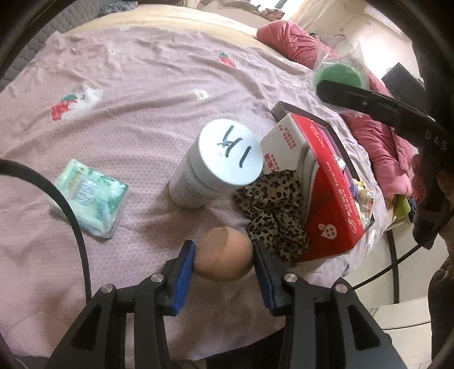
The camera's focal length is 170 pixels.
From the camera's view, a person staring at the green tissue pack at (95, 196) hears 'look at the tan soft ball at (224, 254)'. Which way do they turn, right or left?
a: left
b: right
b
If the box drawn around the green tissue pack at (95, 196) is expanded until it covers the tan soft ball at (224, 254) too, which vertical edge of the box stays where it was, the left or right one?
a: right
b: left
b
